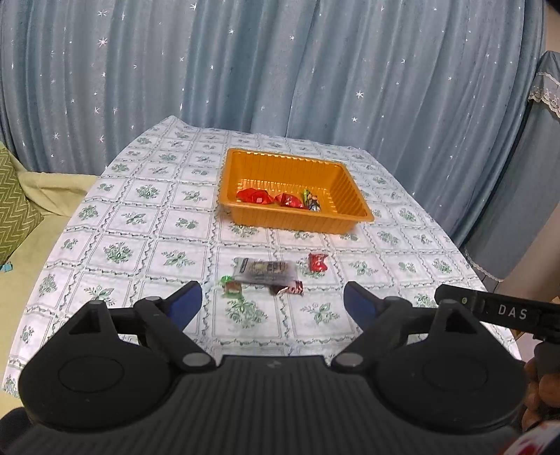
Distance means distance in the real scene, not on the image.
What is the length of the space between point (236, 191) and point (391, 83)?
80.7 cm

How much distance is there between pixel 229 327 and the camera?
0.300m

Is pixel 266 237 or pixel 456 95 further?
pixel 456 95

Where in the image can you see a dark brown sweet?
(289, 289)

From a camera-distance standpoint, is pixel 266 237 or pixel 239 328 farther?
pixel 266 237

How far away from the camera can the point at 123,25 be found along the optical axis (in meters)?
0.599

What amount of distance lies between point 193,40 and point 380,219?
2.644ft

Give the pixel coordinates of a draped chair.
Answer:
[525,175]

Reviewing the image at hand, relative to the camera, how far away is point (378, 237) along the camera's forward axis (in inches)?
20.16

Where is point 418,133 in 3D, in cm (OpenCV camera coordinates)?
(64.8, -39.2, 99.3)

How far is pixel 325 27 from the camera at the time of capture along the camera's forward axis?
0.698 metres

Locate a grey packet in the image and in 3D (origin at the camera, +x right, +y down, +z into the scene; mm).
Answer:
(264, 270), at (-11, 65, 348)

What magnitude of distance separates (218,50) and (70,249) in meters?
0.760

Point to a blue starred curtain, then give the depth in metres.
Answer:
[280,63], 0.756 metres

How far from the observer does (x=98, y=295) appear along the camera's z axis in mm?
286

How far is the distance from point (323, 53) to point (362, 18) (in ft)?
0.742

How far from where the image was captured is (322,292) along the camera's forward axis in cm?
37.2

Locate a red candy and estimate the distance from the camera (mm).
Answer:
(317, 263), 404 mm

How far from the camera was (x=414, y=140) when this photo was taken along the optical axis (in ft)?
3.330

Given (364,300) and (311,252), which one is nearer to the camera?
(364,300)

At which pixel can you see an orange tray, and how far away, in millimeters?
(354, 189), 520 millimeters

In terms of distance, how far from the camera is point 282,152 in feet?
2.556

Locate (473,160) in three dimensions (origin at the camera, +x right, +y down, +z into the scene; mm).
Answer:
(1082, -330, 1077)
